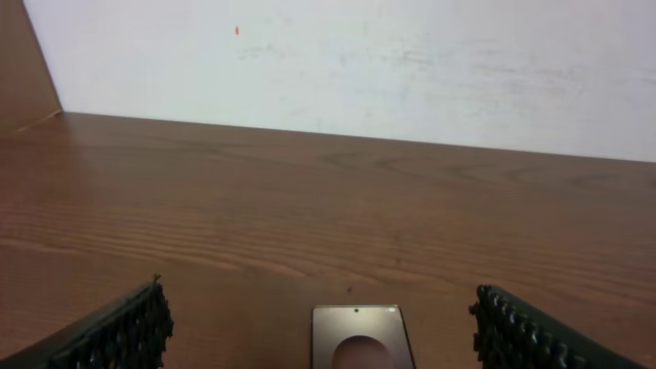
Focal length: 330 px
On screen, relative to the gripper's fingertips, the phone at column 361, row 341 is lower.
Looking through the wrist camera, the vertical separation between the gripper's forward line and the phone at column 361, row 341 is 14.9 cm down.
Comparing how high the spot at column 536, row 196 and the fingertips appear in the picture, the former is higher.
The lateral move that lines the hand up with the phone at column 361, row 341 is 2.4 cm right.
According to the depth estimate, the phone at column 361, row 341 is 25.6 cm from the camera.
